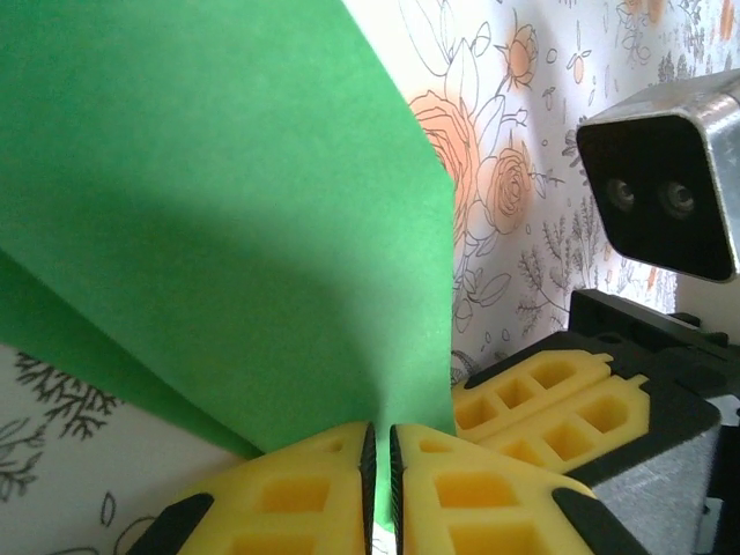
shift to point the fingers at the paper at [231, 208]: 2.3 cm left, then 5.2 cm up
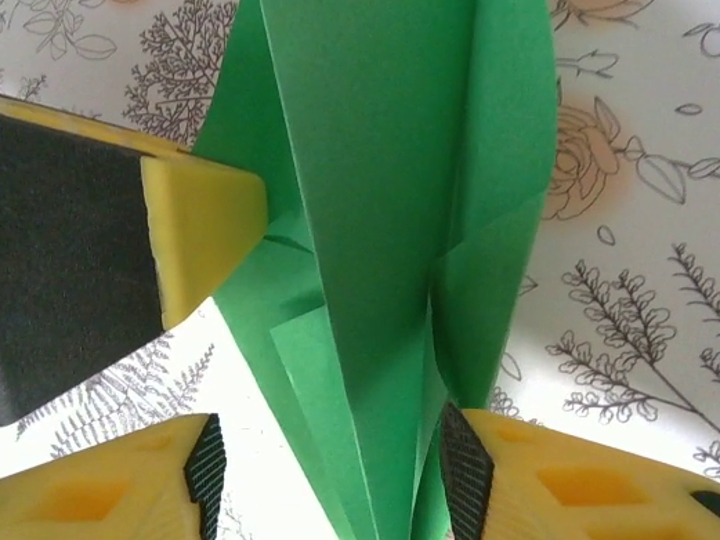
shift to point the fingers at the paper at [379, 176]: 0.9 cm right, then 3.7 cm up
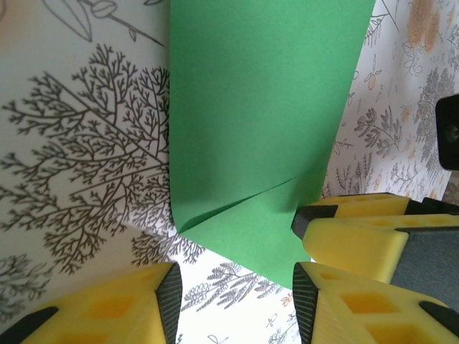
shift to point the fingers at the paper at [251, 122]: 0.5 cm right, then 4.3 cm up
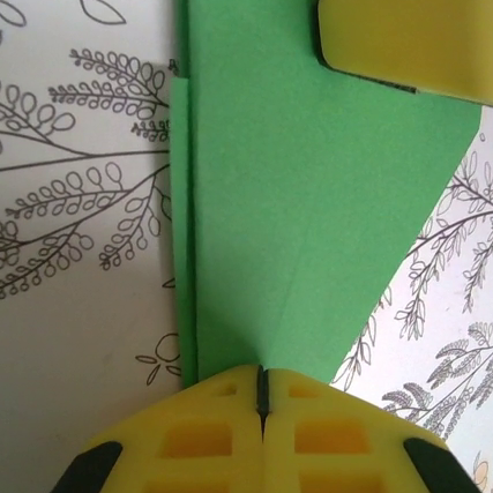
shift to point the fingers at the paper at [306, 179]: 0.9 cm right, then 3.9 cm up
